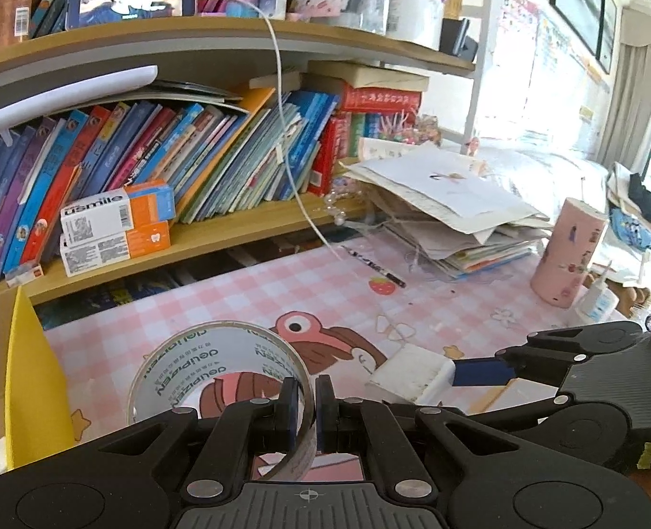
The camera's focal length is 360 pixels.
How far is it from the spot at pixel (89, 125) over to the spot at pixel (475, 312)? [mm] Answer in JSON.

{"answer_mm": 559}

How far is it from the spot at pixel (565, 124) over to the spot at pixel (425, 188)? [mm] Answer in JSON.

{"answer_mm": 2084}

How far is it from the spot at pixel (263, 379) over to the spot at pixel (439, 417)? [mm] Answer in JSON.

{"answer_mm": 262}

